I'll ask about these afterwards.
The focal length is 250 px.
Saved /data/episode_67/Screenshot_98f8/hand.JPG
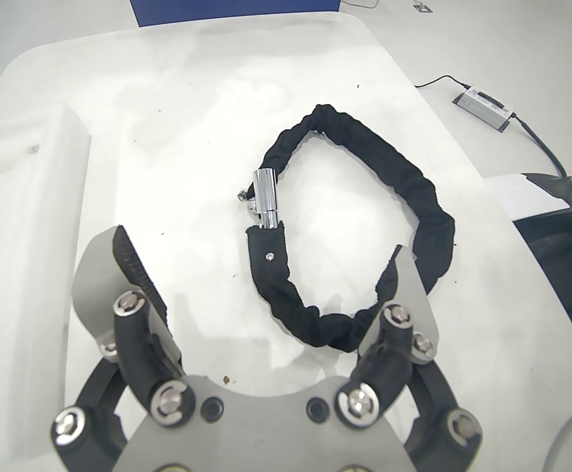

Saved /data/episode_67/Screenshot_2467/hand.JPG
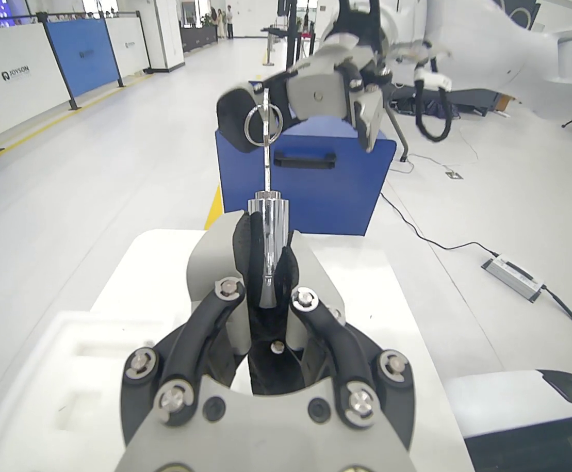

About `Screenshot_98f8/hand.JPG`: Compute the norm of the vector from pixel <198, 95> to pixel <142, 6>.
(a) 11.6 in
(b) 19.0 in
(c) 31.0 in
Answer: (a) 11.6 in
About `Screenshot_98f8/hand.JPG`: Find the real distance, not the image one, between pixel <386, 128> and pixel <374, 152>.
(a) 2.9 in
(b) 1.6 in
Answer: (a) 2.9 in
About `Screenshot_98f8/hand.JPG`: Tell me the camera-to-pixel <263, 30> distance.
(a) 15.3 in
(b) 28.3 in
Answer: (a) 15.3 in
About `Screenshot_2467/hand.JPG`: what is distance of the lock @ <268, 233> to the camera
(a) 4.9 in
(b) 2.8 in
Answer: (a) 4.9 in
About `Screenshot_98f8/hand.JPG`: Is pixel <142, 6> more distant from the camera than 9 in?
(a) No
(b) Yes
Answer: (b) Yes
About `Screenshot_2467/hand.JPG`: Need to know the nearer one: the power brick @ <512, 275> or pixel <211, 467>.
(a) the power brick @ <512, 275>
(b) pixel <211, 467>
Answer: (b) pixel <211, 467>
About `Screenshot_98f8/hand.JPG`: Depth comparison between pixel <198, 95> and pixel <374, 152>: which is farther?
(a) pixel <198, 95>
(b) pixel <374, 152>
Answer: (a) pixel <198, 95>
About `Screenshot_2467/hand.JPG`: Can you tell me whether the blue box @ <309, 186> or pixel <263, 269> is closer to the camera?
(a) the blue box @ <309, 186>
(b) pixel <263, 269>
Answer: (b) pixel <263, 269>
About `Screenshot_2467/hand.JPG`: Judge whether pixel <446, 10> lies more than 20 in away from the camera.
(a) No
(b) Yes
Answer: (a) No
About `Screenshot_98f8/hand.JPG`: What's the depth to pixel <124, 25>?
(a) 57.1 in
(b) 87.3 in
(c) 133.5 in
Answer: (a) 57.1 in
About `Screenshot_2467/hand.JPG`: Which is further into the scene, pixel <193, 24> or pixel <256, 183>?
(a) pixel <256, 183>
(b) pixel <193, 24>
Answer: (b) pixel <193, 24>
